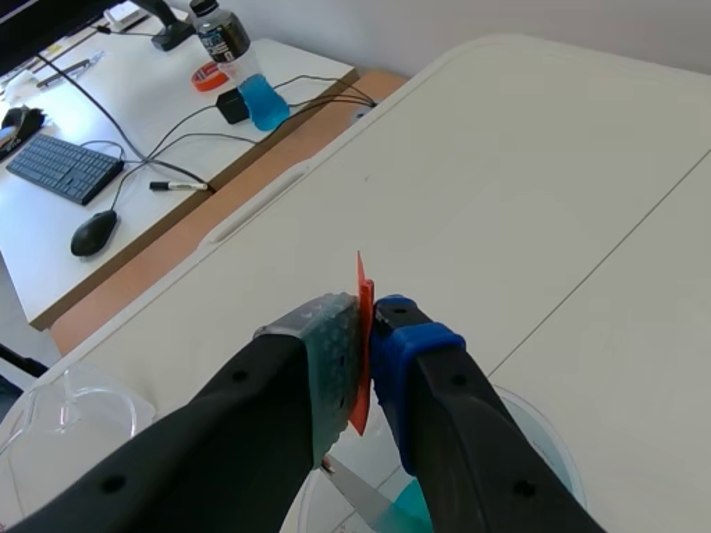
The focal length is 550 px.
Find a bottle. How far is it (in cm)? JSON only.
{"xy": [220, 29], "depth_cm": 81.9}
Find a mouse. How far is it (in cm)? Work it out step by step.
Location: (91, 238)
Endpoints: (73, 254), (115, 213)
Size in pixels = sqrt((115 - 73)**2 + (254 - 213)**2) = 59 px
Real size ~ 9.6 cm
Depth = focal length * real size / size in pixels = 550 * 9.6 / 59 = 89.5 cm
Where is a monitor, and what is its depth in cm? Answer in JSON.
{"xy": [18, 14], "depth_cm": 105.1}
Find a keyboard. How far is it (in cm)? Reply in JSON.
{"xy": [74, 171], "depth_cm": 107.4}
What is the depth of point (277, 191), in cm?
47.5
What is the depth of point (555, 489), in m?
0.066
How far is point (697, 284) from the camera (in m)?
0.292
